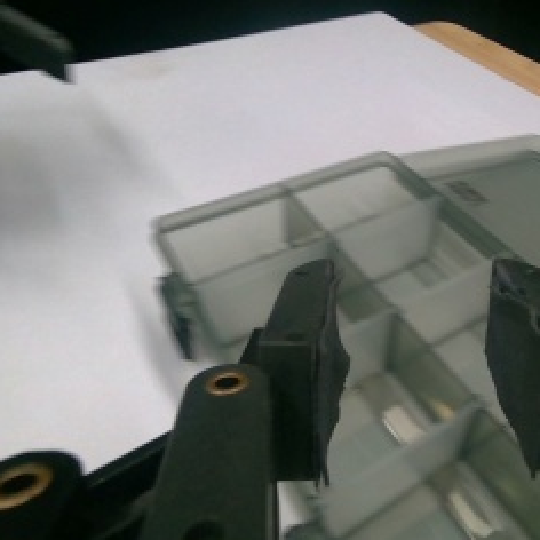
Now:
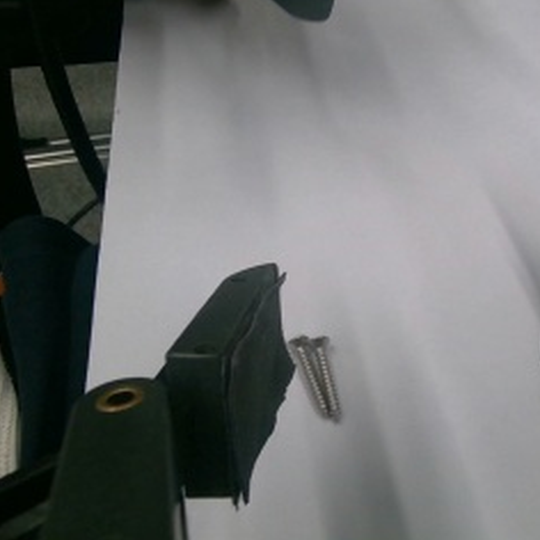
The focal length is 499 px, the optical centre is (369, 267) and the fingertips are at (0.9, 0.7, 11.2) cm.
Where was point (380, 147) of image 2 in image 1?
[39, 266]
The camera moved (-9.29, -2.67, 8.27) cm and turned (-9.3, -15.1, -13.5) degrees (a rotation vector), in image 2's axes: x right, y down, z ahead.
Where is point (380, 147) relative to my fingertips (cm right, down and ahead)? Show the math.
Same point in image 1: (39, 266)
Lens distortion: small
Without the rotation = (39, 266) rotated by (9.3, 15.1, 13.5) degrees = (214, 134)
Parallax in x = 214 − 380 = -166 px
Pixels from centre = 214 − 369 = -155 px
Depth = (focal length × move right − pixels from centre × move ahead) / parallax = (499 × (-9.29) − (-155) × 8.27) / (-166) = (-4635.71 − (-1281.85)) / (-166) = -3353.86 / (-166) = 20.2 cm
Right of the camera = (x − centre x) × depth / focal length = (380 − 369) × 20.2 / 499 = 0.4 cm
Down from the camera = (y − centre y) × depth / focal length = (147 − 267) × 20.2 / 499 = -4.9 cm
From the fingertips = (right, down, depth) − fingertips = (0.4, -4.9, 20.2) − (0.9, 0.7, 11.2) = (-0.5, -5.6, 9.0) cm
Would closing now pinch that exact spot? no
